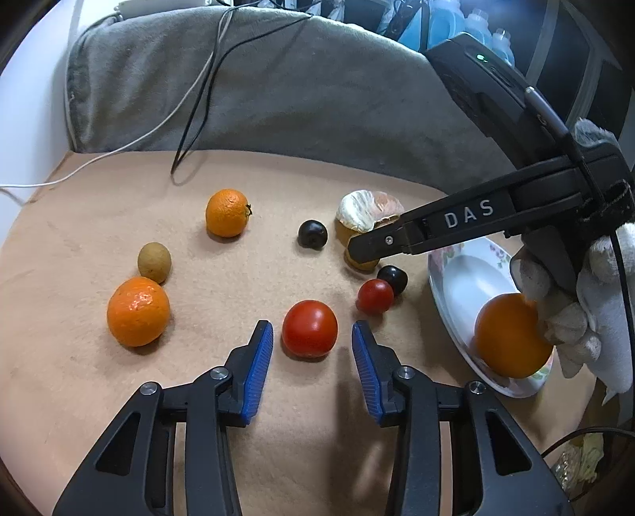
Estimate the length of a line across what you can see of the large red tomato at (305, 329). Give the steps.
True span ≈ 3.1 cm
Endpoints: (281, 327), (338, 333)
Apparent span = √((338 − 281)² + (333 − 327)²) = 57 px
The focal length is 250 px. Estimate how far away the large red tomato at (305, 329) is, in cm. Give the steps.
Depth = focal length × true span ÷ apparent span = 250 × 3.1 ÷ 57 = 13.6 cm
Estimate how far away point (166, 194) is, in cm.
19.4
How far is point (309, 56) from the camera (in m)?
0.19
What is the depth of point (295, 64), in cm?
20.0
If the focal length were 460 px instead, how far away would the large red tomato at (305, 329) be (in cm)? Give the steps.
Depth = focal length × true span ÷ apparent span = 460 × 3.1 ÷ 57 = 25.0 cm
